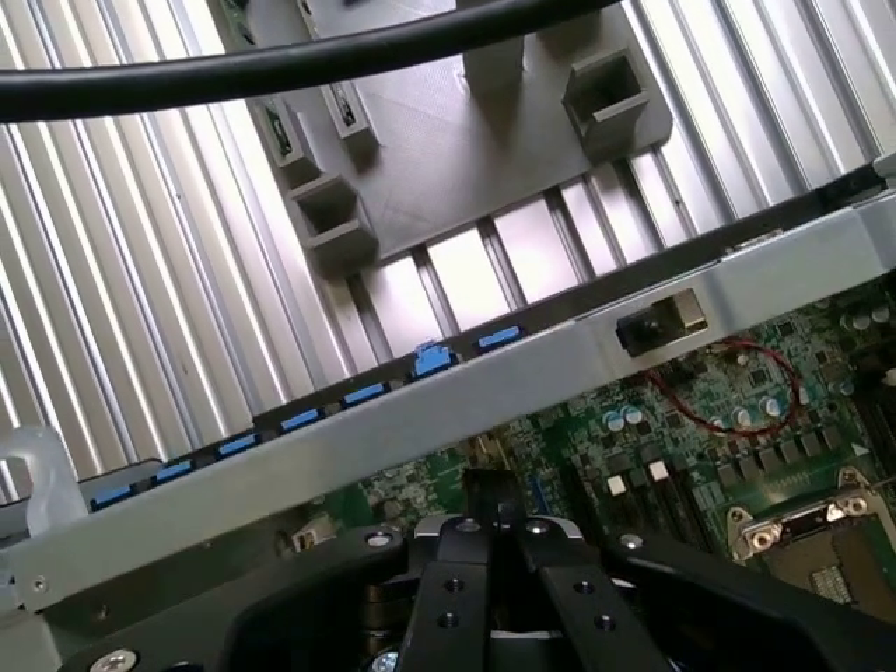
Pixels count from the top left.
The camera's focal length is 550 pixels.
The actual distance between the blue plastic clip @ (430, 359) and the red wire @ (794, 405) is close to 20 cm.
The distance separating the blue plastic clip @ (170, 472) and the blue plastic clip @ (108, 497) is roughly 2 cm.
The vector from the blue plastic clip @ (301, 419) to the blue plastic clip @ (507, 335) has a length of 6 cm.
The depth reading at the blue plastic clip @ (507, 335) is 15 cm.
